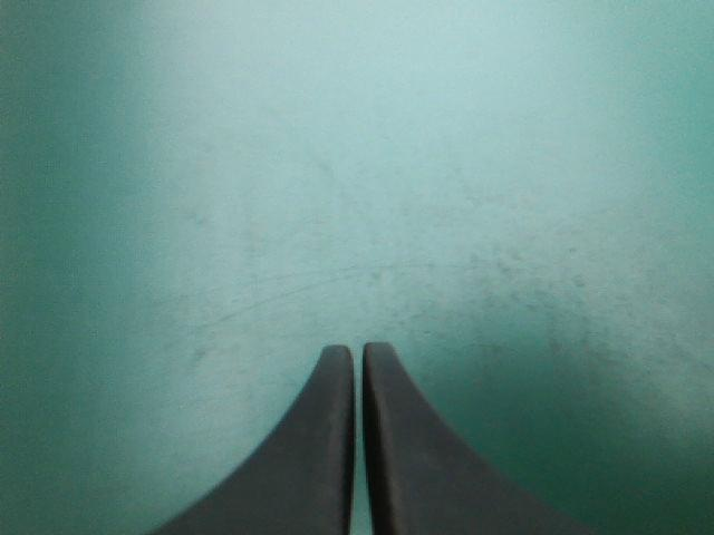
Report the point-to-point distance between the spot at (89,294) and the spot at (119,136). Give it in centimeters. 10.4 cm.
Quick one: depth of the spot at (119,136)? Give it in centimeters. 33.5 cm.
Looking at this photo, is the spot at (89,294) or the spot at (382,475) farther from where the picture was taken? The spot at (89,294).
Taking the spot at (291,379) as the reference, how far behind it is the spot at (418,152) in depth? Give it in centimeters. 10.1 cm.
I'd like to know which is nearer the camera: the spot at (158,416) or the spot at (401,486). The spot at (401,486).
How far would I have to move to get from the spot at (401,486) to the spot at (418,152) in a straight line? Give it in centimeters. 34.0 cm.
